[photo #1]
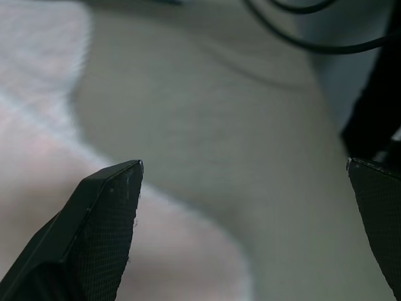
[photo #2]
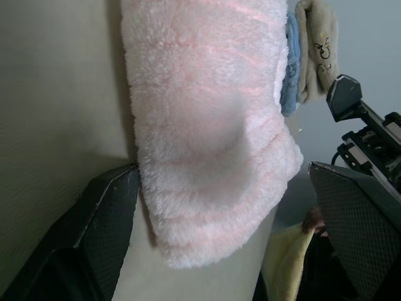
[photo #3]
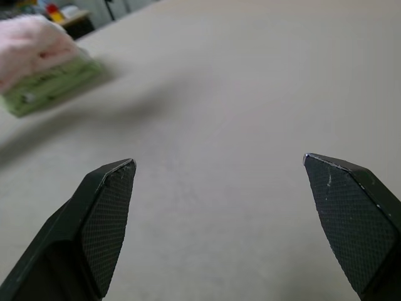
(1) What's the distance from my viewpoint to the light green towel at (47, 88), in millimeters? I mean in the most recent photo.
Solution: About 398 mm
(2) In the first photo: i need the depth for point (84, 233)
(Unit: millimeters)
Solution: About 63 mm
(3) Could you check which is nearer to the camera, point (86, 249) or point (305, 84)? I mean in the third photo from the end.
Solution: Point (86, 249)
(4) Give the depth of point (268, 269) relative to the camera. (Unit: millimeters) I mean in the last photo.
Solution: About 126 mm
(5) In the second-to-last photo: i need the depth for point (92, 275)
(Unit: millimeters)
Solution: About 62 mm
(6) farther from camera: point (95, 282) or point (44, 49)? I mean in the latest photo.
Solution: Point (44, 49)
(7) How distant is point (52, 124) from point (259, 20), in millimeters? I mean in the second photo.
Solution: About 81 mm
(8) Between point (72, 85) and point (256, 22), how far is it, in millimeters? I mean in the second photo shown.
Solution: About 69 mm
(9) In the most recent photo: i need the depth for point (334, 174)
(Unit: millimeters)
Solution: About 81 mm
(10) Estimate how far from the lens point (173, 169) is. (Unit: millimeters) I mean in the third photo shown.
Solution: About 211 mm
